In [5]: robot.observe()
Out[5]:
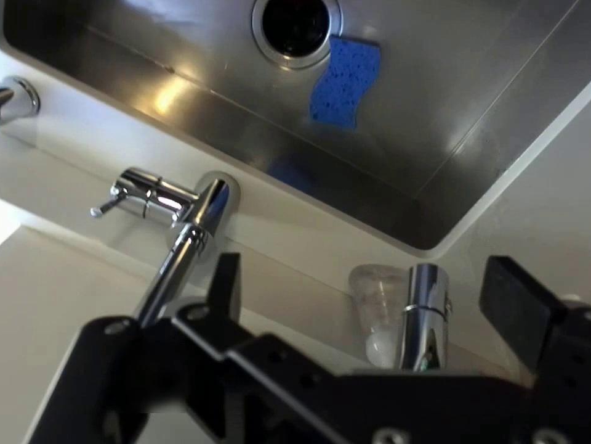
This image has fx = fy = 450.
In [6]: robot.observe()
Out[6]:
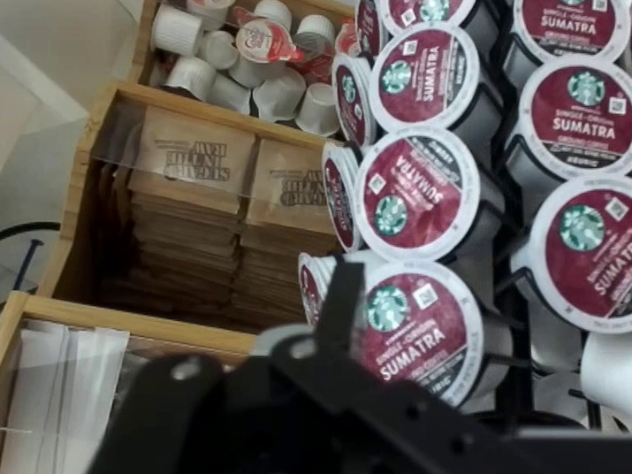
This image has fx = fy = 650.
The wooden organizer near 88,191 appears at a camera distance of 15.0 in.
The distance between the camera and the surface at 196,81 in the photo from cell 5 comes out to 24.8 in.
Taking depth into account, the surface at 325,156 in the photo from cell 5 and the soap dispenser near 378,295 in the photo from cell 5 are 8.9 in apart.
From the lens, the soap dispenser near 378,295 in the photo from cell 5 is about 21.6 in away.
